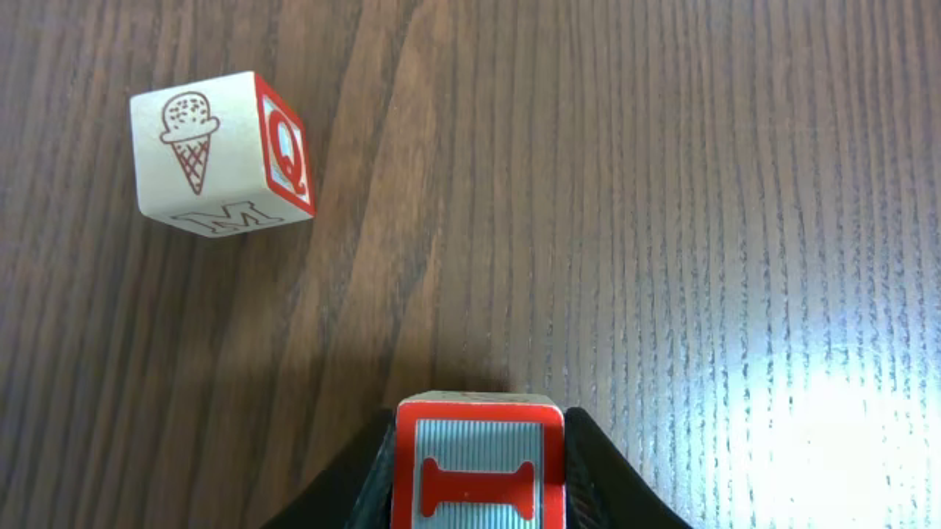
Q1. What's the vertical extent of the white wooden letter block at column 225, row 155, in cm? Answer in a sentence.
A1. The white wooden letter block at column 225, row 155 rises 3.0 cm from the tabletop.

